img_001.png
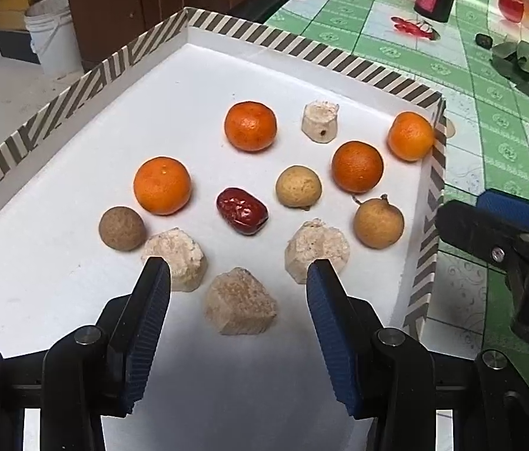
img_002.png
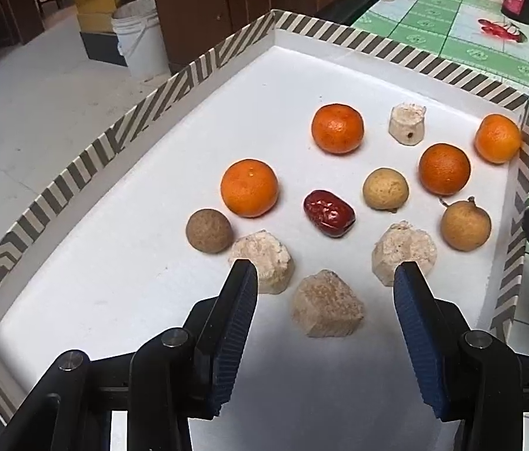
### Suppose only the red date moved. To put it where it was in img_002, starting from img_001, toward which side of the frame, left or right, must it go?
right

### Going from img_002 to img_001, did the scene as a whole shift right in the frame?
no

